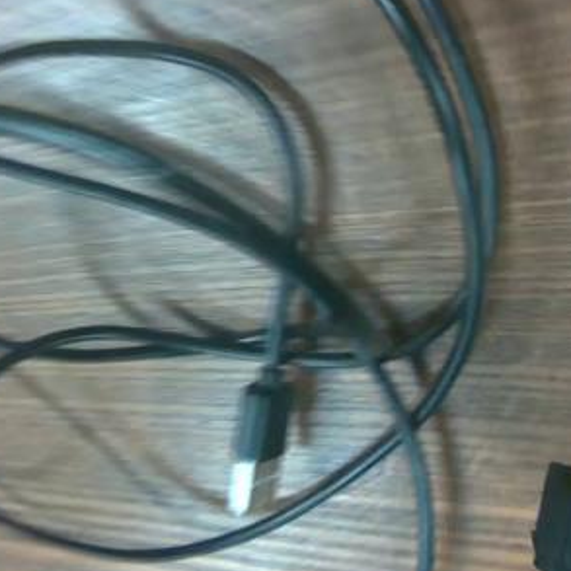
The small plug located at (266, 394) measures 11 mm across.
